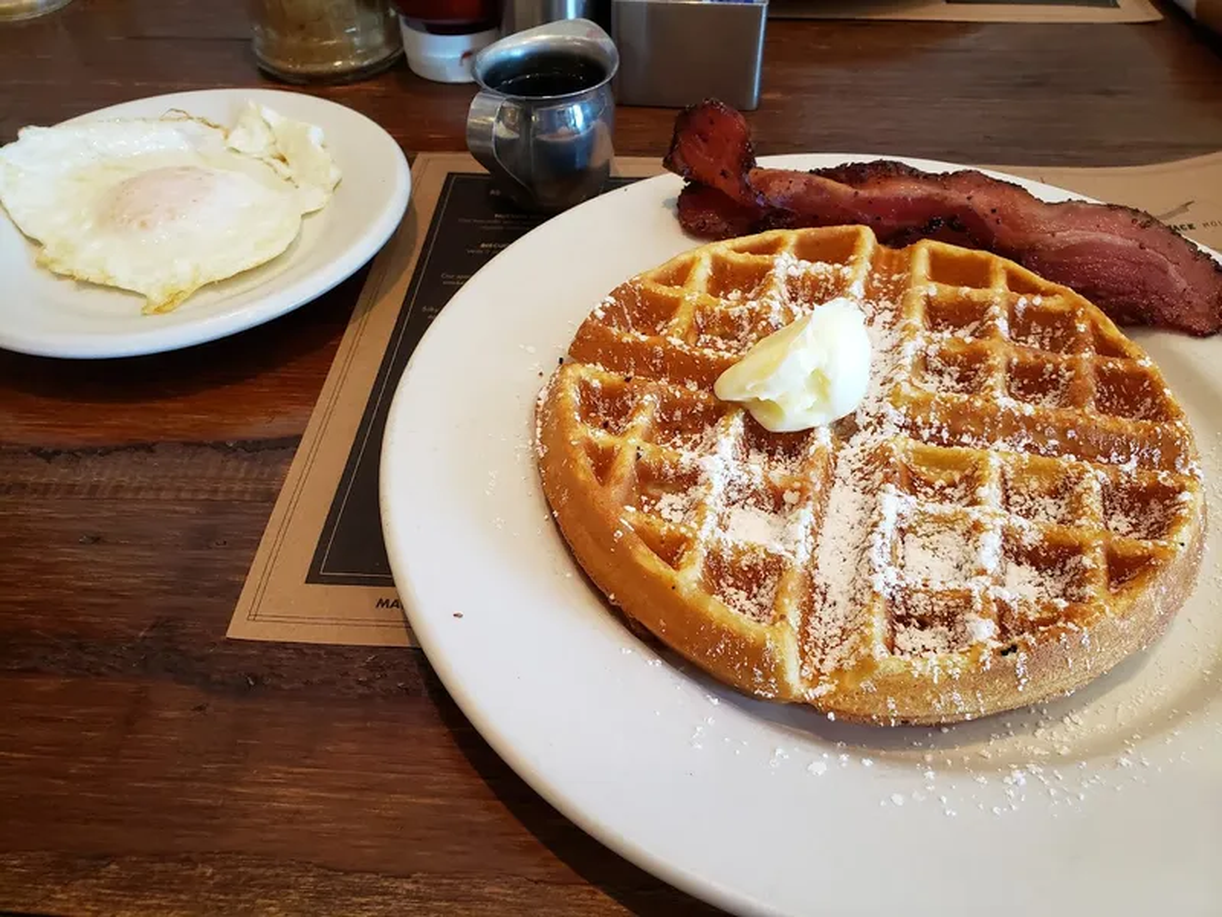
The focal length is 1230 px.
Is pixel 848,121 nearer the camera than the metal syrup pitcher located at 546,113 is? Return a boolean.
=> False
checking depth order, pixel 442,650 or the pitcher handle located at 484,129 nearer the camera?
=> Pixel 442,650, I think.
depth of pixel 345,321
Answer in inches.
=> Roughly 18.5 in.
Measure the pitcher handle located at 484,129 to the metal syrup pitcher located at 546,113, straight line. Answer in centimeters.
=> Looks like 2.6 cm.
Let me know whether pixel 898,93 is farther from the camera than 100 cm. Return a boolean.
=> False
